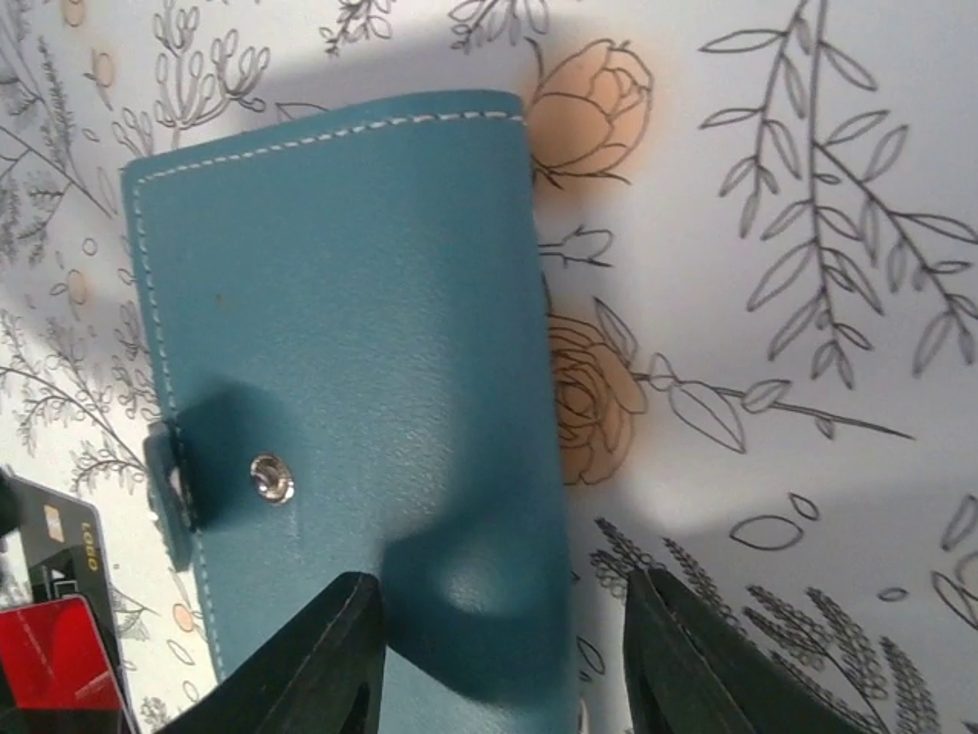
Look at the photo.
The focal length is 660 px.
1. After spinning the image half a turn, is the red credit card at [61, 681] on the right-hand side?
yes
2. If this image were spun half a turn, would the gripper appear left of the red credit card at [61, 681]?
yes
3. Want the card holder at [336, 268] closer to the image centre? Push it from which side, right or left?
left
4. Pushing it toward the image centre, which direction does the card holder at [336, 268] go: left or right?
right
